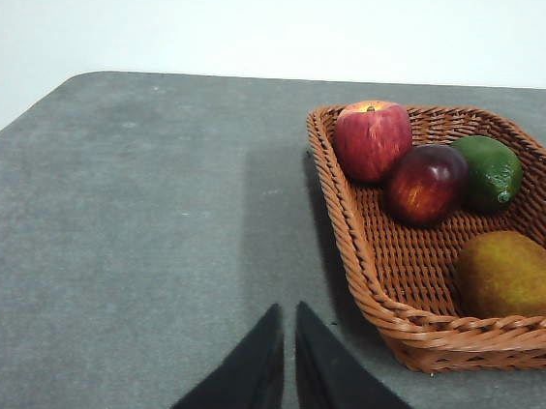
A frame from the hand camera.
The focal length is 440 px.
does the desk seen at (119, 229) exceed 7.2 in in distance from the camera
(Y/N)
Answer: Y.
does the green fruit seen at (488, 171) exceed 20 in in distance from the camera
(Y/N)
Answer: N.
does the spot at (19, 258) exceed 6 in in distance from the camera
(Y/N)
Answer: Y.
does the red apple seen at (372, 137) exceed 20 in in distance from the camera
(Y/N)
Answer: N.
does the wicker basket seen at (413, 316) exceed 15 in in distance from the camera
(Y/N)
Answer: N.
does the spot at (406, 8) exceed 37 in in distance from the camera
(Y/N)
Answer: N.
